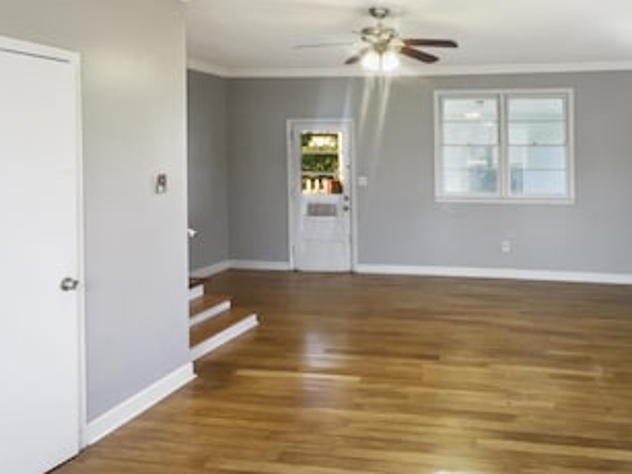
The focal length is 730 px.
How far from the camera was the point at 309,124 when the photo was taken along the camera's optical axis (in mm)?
9747

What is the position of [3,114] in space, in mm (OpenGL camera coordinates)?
(-1316, 509, -3544)

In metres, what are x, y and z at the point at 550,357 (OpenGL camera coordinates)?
(1.78, -0.91, -5.30)

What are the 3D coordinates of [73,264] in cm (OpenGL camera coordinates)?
(-119, -16, -397)

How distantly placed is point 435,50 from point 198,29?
2.43 metres

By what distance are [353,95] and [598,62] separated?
3025mm

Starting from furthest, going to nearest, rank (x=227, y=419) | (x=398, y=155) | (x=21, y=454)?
(x=398, y=155), (x=227, y=419), (x=21, y=454)

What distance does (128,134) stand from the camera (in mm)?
4492

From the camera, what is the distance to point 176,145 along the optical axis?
501 cm

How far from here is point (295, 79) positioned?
9.73 meters

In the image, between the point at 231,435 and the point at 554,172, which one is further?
the point at 554,172

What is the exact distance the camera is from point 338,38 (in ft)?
22.9

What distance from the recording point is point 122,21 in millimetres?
4439

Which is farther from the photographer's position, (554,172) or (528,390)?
(554,172)

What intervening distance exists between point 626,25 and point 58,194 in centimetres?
477

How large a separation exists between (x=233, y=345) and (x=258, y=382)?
1.09 m

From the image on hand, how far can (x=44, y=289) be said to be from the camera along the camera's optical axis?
12.4 feet

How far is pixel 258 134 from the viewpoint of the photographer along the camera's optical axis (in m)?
9.99

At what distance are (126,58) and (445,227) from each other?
5452mm

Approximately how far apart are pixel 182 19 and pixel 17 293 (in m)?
2.25

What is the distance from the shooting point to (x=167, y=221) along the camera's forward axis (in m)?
4.94

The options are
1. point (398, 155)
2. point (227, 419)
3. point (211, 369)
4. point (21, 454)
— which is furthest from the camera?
point (398, 155)

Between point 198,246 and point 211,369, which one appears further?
point 198,246
